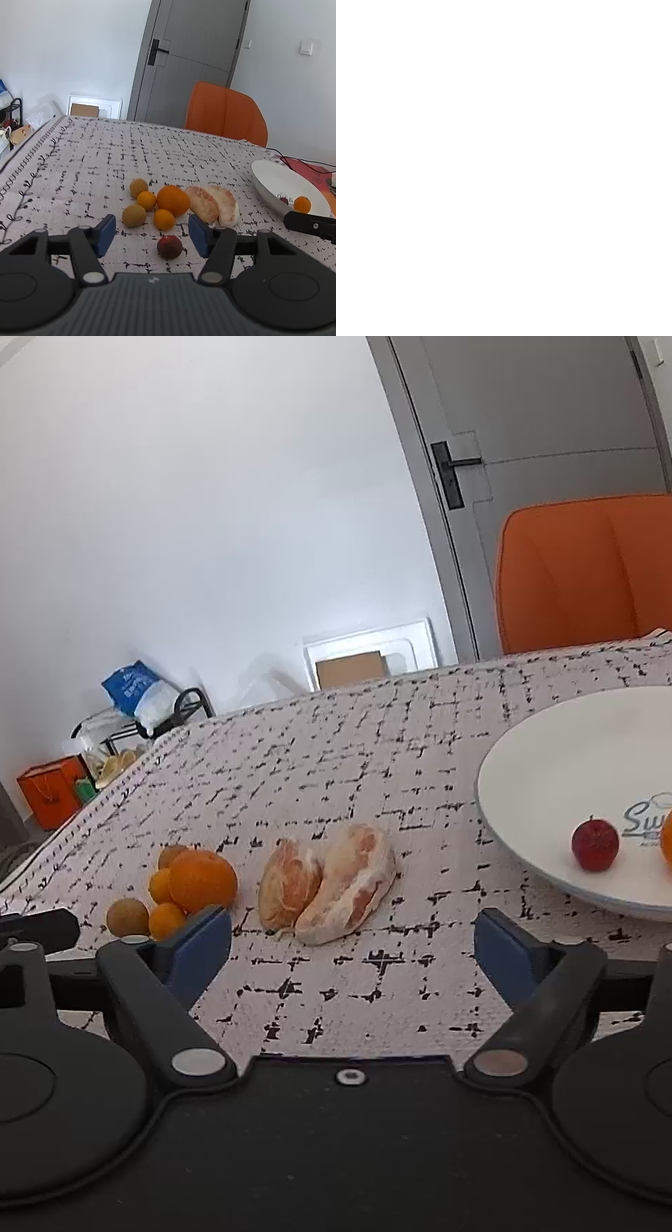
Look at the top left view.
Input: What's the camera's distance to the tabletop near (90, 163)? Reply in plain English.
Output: The camera sees the tabletop near (90, 163) at a depth of 30.9 cm.
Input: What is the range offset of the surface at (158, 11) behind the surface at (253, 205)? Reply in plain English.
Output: With the surface at (253, 205) set to zero depth, the surface at (158, 11) sits at 97.5 cm.
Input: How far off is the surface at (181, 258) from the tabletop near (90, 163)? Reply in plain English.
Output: The 3D distance between the tabletop near (90, 163) and the surface at (181, 258) comes to 20.6 cm.
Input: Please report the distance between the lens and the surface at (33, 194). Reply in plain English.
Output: The image puts the surface at (33, 194) at a depth of 21.4 cm.
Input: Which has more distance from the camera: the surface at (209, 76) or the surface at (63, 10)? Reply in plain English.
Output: Of the surface at (63, 10) and the surface at (209, 76), the one sitting further away is the surface at (209, 76).
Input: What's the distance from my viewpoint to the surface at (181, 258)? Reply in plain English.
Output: The surface at (181, 258) has a depth from the camera of 20.0 cm.
